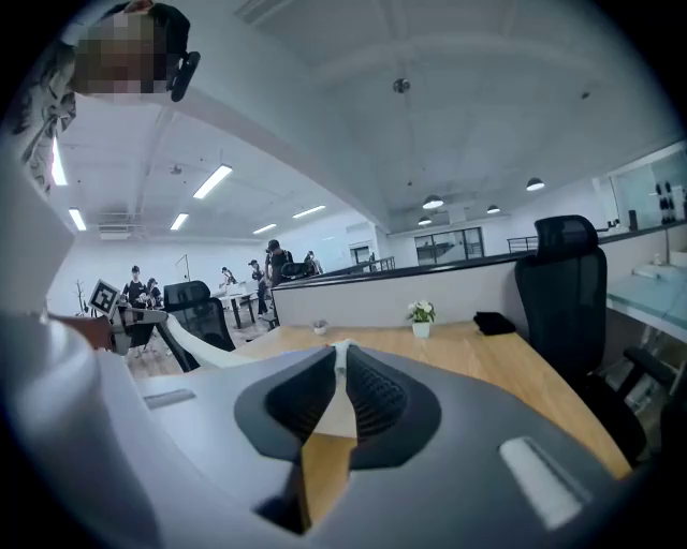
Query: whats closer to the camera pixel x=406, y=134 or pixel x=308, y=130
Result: Pixel x=308, y=130.
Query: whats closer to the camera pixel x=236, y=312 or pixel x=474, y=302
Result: Pixel x=474, y=302.
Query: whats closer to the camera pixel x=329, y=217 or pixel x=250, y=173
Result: Pixel x=250, y=173.
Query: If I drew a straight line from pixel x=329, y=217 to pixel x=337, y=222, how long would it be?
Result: 0.40 meters.
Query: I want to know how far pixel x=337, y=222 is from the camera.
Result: 5.61 meters.
